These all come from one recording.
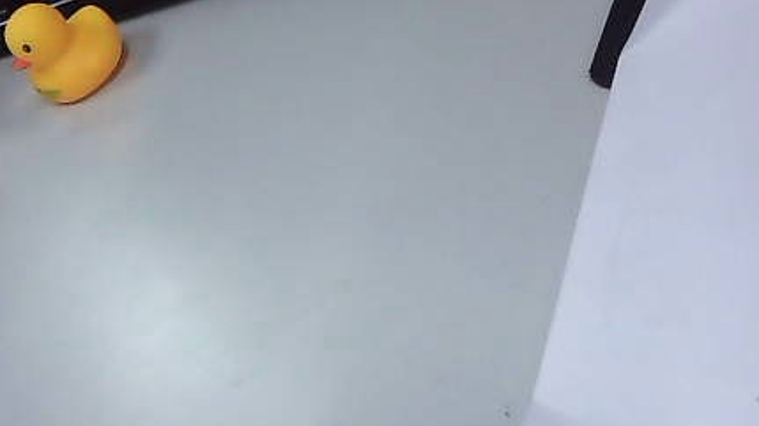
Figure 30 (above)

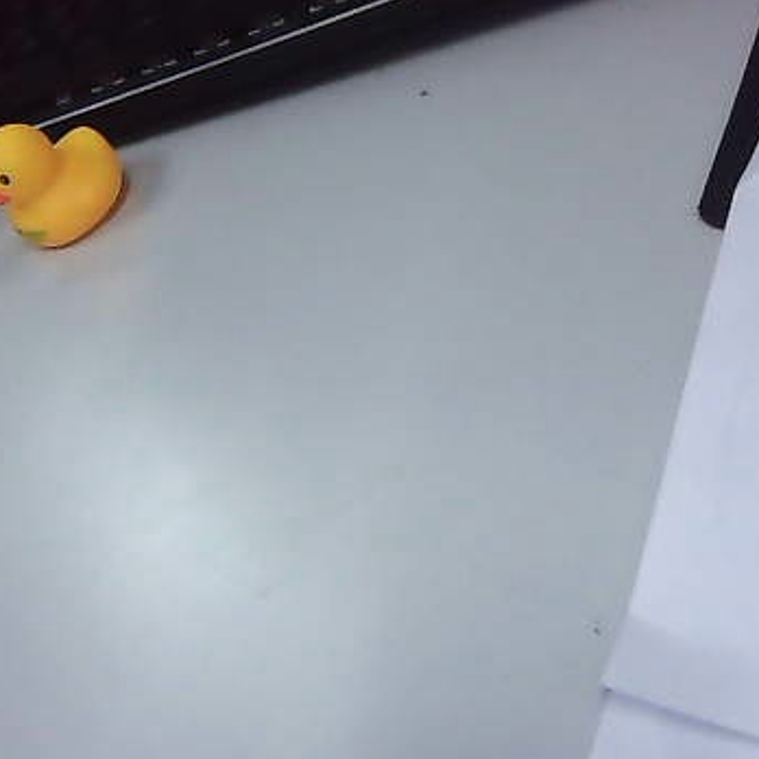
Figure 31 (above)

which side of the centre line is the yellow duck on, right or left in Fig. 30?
left

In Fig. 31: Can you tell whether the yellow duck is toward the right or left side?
left

